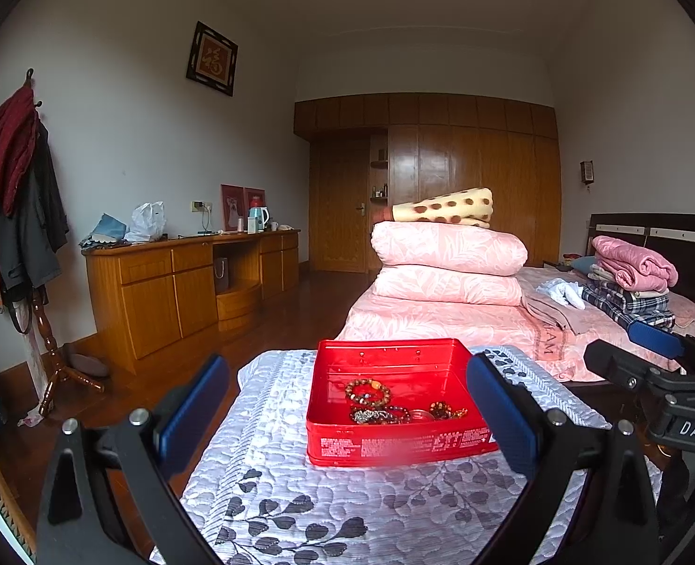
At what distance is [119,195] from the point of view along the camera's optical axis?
4.595 feet

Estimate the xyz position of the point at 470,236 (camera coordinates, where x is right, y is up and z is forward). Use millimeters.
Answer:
(492, 184, 1067)

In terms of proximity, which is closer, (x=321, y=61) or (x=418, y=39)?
(x=418, y=39)

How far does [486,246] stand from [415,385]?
2.597 ft

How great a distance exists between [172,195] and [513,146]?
150.32 inches

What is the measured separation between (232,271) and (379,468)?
2395 millimetres

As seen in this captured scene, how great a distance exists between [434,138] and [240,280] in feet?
9.381

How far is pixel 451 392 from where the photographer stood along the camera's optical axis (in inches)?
17.19

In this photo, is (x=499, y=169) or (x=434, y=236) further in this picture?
(x=499, y=169)

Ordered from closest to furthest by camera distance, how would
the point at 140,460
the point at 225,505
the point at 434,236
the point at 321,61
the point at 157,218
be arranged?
1. the point at 140,460
2. the point at 225,505
3. the point at 434,236
4. the point at 157,218
5. the point at 321,61

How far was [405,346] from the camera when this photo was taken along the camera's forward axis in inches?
19.42

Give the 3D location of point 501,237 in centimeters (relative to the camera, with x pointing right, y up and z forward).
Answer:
(63.4, 18.2, 105.7)

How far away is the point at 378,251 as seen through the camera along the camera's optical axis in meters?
1.184

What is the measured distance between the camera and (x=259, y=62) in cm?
259.6

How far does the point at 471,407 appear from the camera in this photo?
0.384 meters

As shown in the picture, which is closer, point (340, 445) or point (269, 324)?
point (340, 445)

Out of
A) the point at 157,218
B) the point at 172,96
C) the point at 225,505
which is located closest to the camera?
the point at 225,505

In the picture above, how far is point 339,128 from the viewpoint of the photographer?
11.638ft

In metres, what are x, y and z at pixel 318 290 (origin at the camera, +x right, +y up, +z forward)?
(-0.332, -0.086, 3.285)

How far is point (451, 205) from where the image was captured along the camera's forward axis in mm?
1116

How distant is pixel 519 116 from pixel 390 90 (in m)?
1.778

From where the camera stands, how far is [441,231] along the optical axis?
109.5 cm

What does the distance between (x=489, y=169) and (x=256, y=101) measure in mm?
2961
